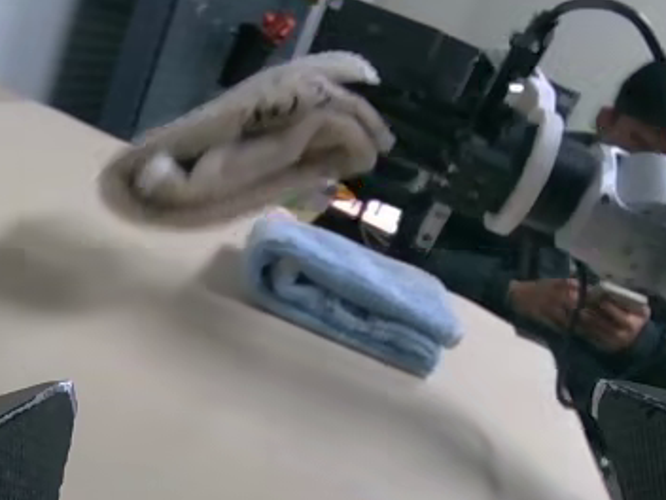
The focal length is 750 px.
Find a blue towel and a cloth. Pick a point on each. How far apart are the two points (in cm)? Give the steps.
Blue towel: pixel (369, 302), depth ≈ 50.5 cm
Cloth: pixel (290, 131), depth ≈ 35.6 cm
Difference across the image ≈ 9.5 cm
Depth difference = 50.5 - 35.6 = 14.9 cm
Straight-line distance = sqrt(difference across the image^2 + depth difference^2) = sqrt(9.5^2 + 14.9^2) = 17.7 cm
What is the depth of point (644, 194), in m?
0.365
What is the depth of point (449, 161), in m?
0.371
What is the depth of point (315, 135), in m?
0.357
